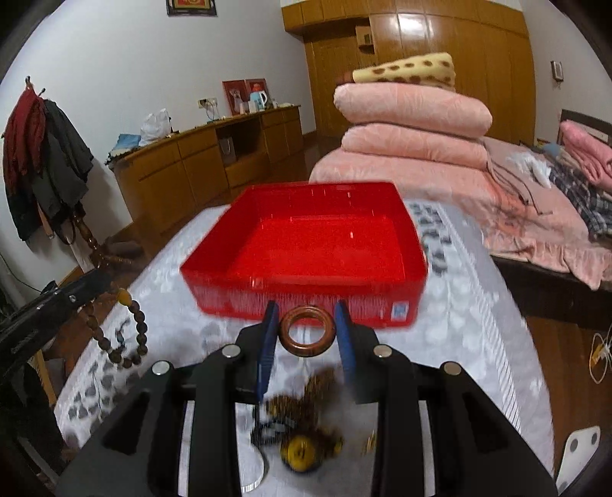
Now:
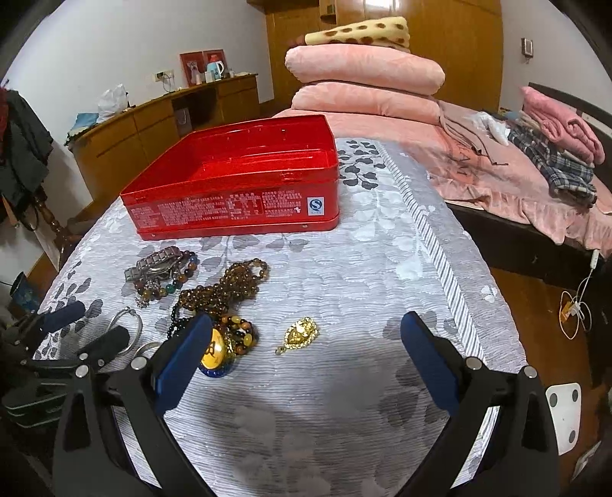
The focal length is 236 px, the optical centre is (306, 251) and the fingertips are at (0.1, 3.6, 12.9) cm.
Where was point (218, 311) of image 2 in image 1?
[309, 423]
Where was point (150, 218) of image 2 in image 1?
[215, 300]
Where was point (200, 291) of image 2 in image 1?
[287, 401]
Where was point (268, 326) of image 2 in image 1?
[351, 432]
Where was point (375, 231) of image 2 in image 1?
[448, 328]
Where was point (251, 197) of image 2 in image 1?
[335, 298]
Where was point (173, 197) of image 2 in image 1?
[247, 290]
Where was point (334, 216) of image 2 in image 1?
[414, 317]
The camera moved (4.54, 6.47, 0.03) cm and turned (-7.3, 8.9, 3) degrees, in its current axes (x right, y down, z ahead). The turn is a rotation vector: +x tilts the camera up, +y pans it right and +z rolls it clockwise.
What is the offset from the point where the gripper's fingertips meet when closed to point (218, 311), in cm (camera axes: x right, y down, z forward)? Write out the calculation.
In image 1: (309, 423)
Lens distortion: too large to triangulate
Depth by eye ≈ 14.8 cm
Right of the camera ≈ -6.0 cm
Down from the camera ≈ 4.0 cm
From the fingertips = (right, down, depth) - fingertips = (-6.0, 4.0, 14.8) - (0.1, 3.6, 12.9) = (-6.1, 0.4, 1.9) cm
Between the fingers? no
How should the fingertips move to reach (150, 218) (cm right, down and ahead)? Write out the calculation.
In image 1: (215, 300)
Lens distortion: too large to triangulate
Depth by eye ≈ 21.7 cm
Right of the camera ≈ -17.3 cm
Down from the camera ≈ -3.6 cm
From the fingertips = (right, down, depth) - fingertips = (-17.3, -3.6, 21.7) - (0.1, 3.6, 12.9) = (-17.4, -7.2, 8.8) cm
Between the fingers? no
